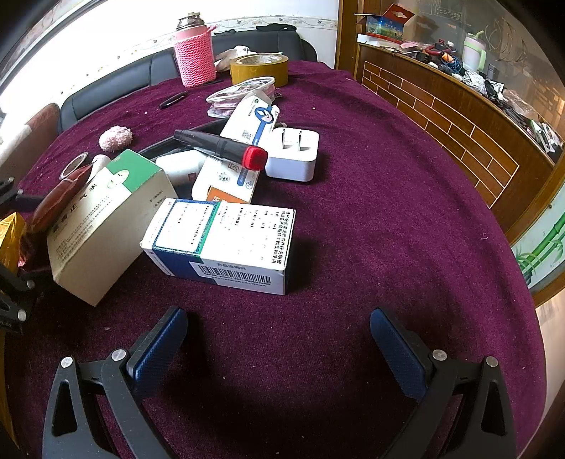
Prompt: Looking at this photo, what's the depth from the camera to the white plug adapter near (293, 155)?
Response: About 15.0 centimeters.

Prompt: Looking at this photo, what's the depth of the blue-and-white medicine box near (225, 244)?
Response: About 9.6 centimeters.

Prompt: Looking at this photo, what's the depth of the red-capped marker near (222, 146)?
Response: About 12.0 centimeters.

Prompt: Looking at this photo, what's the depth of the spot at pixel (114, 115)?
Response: About 33.1 centimeters.

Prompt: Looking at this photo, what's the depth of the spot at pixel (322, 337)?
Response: About 10.1 centimeters.

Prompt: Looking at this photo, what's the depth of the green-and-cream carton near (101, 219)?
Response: About 9.3 centimeters.

